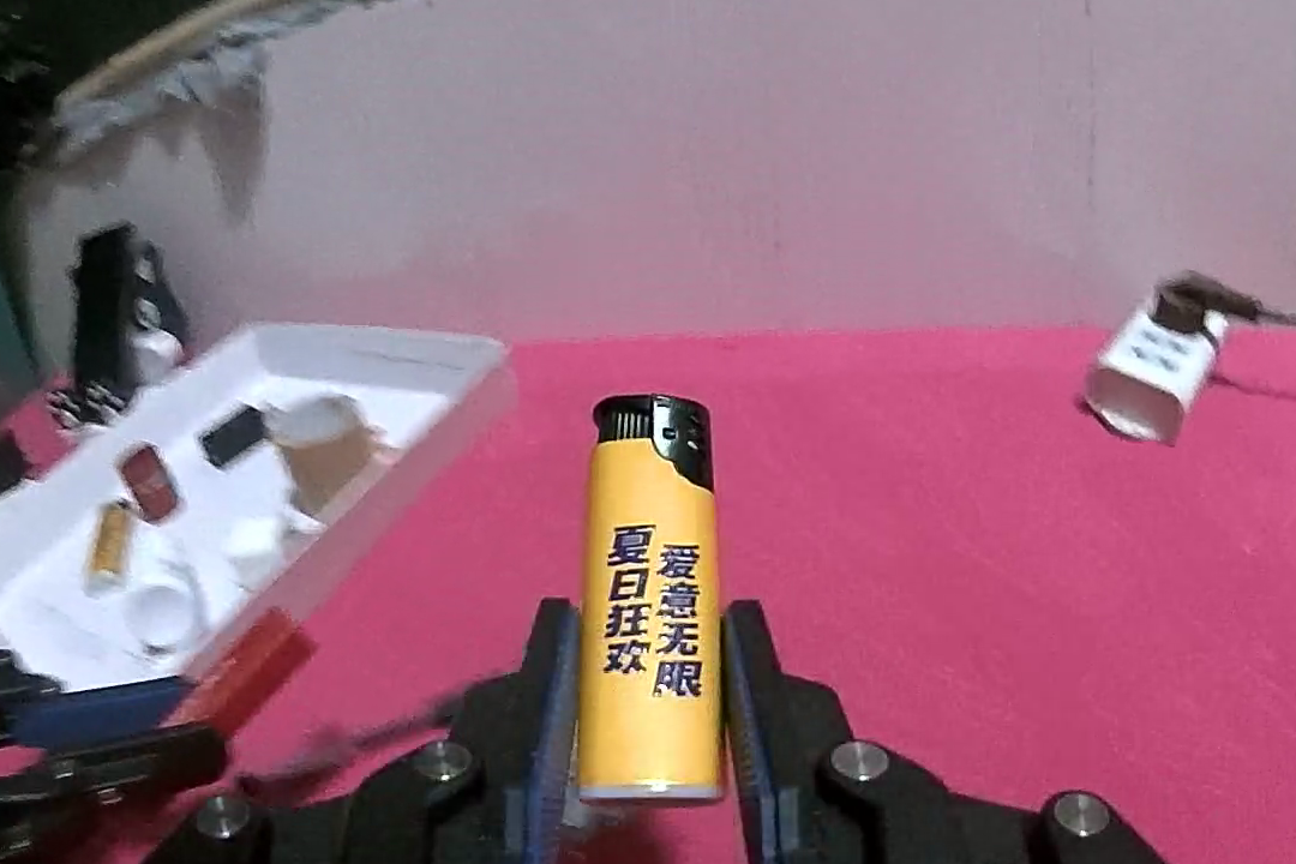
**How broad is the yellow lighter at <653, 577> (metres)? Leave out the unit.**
0.022

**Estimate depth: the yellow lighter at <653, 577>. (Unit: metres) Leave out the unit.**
0.111

